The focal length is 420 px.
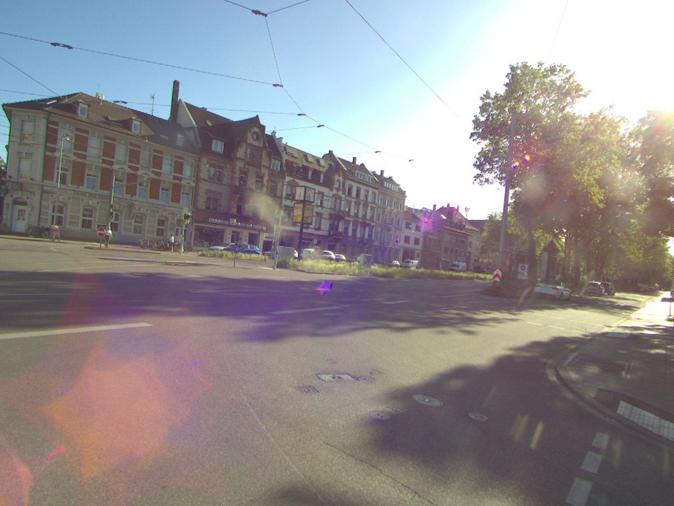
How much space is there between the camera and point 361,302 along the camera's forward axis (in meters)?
14.1

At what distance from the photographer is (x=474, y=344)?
8770 mm

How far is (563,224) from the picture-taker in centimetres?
3482

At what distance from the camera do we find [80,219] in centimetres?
4278

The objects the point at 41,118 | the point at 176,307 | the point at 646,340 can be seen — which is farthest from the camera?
the point at 41,118

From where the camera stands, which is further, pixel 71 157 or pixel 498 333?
pixel 71 157

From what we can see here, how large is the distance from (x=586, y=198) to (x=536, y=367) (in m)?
27.2

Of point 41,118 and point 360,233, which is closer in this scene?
point 41,118

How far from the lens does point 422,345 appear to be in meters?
7.96

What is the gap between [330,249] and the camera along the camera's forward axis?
2822 inches

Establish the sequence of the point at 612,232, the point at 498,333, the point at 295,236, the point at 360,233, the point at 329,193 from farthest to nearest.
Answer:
1. the point at 360,233
2. the point at 329,193
3. the point at 295,236
4. the point at 612,232
5. the point at 498,333

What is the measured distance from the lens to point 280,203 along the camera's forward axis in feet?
204

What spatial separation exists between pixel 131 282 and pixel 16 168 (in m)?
37.3

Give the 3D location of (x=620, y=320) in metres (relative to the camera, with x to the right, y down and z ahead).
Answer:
(13.87, 3.17, 19.43)

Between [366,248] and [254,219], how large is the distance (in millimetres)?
26762

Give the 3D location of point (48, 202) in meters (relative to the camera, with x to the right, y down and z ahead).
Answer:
(-26.60, -4.45, 40.29)

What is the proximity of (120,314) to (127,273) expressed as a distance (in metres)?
7.84

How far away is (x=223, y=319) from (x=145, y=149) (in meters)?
44.8

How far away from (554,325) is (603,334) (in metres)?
1.47

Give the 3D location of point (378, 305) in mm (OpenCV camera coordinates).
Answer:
(1439, 1713, 14040)

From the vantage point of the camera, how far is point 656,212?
1899 cm

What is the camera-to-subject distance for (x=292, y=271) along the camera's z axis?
26.0 m

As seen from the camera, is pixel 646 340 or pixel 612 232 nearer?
pixel 646 340
